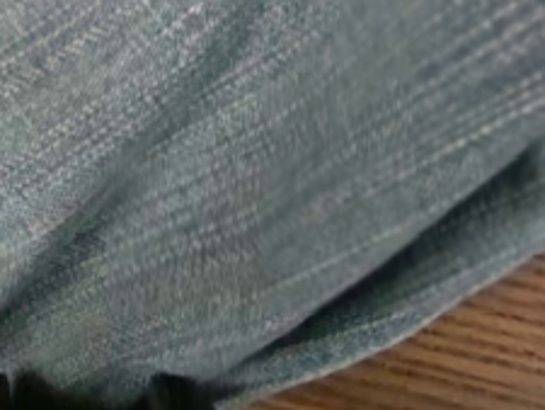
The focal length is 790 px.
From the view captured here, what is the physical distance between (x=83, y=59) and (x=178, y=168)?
1.8 centimetres

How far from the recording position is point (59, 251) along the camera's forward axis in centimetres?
10.3

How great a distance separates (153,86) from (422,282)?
0.041 metres

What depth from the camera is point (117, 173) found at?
0.328 ft

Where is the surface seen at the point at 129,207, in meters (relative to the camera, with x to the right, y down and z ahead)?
(-0.018, 0.000, 0.101)

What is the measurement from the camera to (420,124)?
98 millimetres

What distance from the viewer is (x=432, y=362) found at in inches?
4.24

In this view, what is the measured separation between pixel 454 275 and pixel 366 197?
0.014 meters

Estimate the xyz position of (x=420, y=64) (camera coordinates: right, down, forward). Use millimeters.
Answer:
(17, -17, 96)

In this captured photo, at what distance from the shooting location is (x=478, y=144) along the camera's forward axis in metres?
0.099

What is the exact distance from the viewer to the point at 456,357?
0.353 ft

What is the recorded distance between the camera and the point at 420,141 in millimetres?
99

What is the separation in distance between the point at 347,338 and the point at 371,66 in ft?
0.113

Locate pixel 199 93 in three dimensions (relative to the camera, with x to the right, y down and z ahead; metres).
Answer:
(-0.009, -0.014, 0.097)

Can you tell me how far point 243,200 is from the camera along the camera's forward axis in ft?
0.329

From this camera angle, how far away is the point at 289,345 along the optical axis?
4.16 inches

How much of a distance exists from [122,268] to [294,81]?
0.033m
